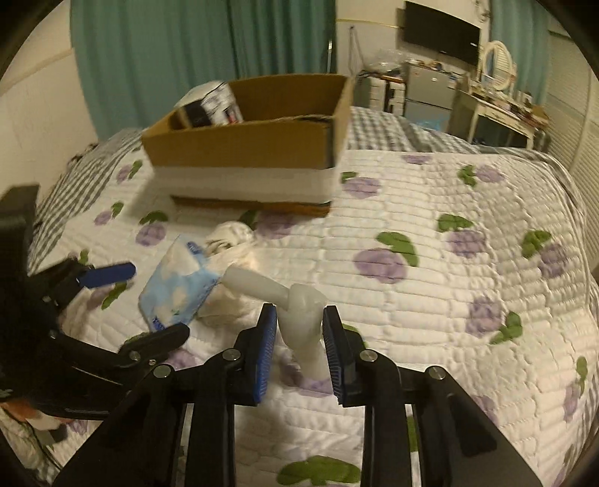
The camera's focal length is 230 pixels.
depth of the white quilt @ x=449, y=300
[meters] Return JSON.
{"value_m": 0.172}
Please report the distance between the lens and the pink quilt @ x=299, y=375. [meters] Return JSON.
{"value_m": null}
